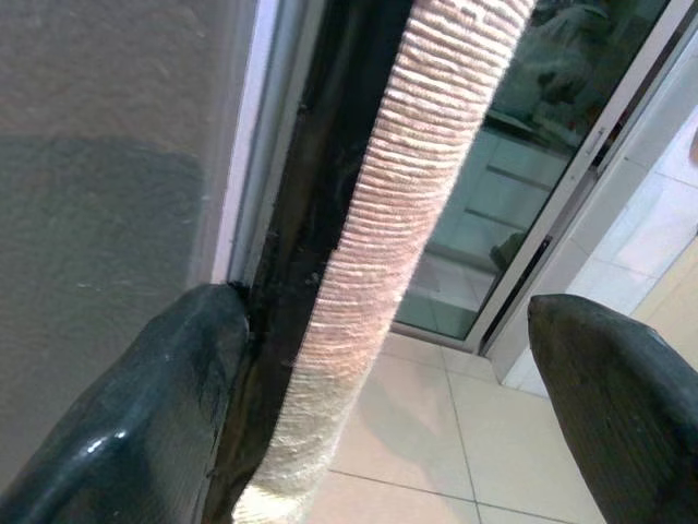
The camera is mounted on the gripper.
Where along the depth axis is pixel (x=244, y=447), counting from the camera, in millimeters? A rough figure will do. Don't use digits.
One hundred three millimetres
Does the gap between the lens and pixel (x=110, y=237) exceed 200 millimetres?
Nope
how far away is pixel (x=28, y=151) from the camera in this shot
(in millimeters) A rough figure will do. Don't use digits.
Eighty-one millimetres
Camera distance of pixel (x=335, y=201), in millimeters? A rough figure will do. Don't use digits.
Seventy-two millimetres
Need depth of pixel (x=325, y=84) from the camera. (in millimeters) A rough figure will do. Don't use digits.
Sixty-five millimetres
Tell me the distance from the viewpoint to pixel (x=103, y=157). (in millimeters) A rough figure will do. Don't use digits.
Eighty-four millimetres
need distance pixel (x=110, y=237) to pixel (x=244, y=447)
(in millimeters) A rough figure will do. Don't use digits.
Fifty-six millimetres
